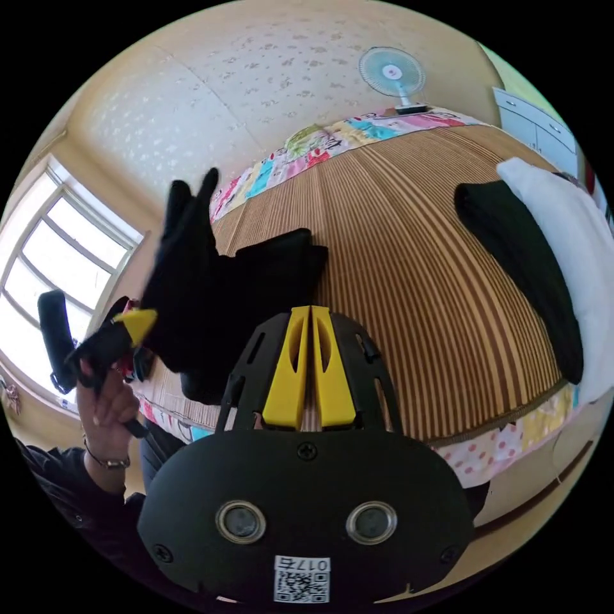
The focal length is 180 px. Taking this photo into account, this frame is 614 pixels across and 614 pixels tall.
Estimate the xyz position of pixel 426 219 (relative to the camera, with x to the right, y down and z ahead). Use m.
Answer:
(0.187, -0.150, 0.227)

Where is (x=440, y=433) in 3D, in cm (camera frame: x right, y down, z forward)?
(12.5, 11.4, 12.1)

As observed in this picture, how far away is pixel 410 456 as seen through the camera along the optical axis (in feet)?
0.132

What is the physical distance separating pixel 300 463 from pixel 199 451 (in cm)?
3.2

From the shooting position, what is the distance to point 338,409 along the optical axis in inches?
2.49

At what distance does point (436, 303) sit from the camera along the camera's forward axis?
175mm

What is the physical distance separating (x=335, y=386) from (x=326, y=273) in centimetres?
22.6

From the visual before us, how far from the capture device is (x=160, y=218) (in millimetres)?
1371

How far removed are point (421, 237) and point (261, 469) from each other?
29.6cm

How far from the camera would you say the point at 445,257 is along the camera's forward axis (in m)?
0.189

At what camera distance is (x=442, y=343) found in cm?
15.6

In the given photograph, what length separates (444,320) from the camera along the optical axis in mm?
163

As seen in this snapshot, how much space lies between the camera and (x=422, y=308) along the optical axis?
0.183 metres

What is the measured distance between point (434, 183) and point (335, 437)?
1.437 feet

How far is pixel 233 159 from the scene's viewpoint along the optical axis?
1.040 metres

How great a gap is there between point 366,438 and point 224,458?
4.4 cm

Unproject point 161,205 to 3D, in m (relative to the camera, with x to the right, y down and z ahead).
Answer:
(-1.497, -1.103, 1.262)
